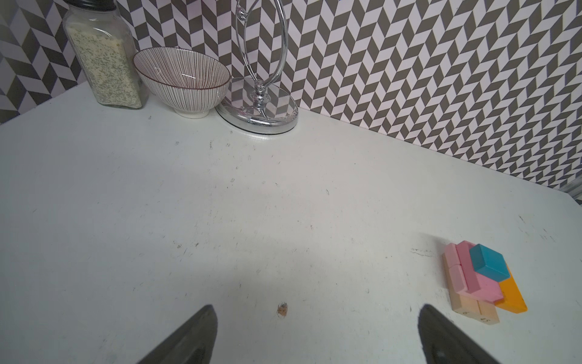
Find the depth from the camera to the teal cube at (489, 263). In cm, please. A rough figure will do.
Around 23 centimeters.
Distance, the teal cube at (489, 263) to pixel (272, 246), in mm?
240 millimeters or so.
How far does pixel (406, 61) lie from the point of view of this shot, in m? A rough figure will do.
The depth is 0.39 meters.
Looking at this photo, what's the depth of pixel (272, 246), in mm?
Estimated at 225 millimeters.
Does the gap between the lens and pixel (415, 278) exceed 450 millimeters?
no
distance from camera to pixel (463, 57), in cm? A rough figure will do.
Its depth is about 39 centimeters.
